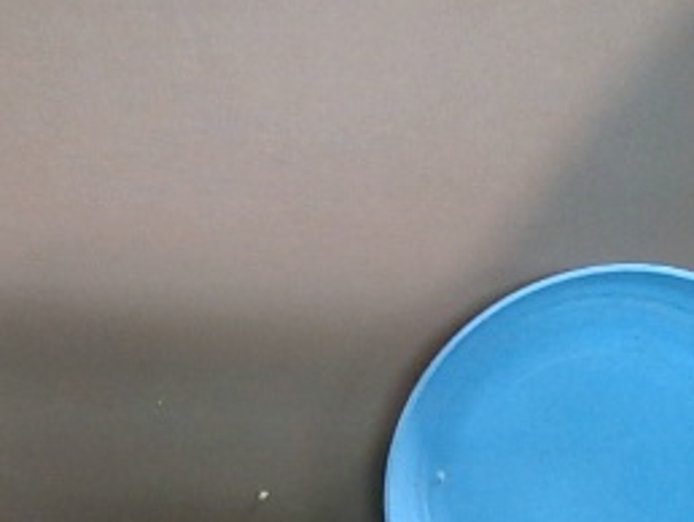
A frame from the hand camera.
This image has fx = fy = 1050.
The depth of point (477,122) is 0.465m.
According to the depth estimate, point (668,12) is 0.471m from the camera.
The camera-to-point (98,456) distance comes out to 0.458m.
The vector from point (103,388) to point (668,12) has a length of 0.290m.
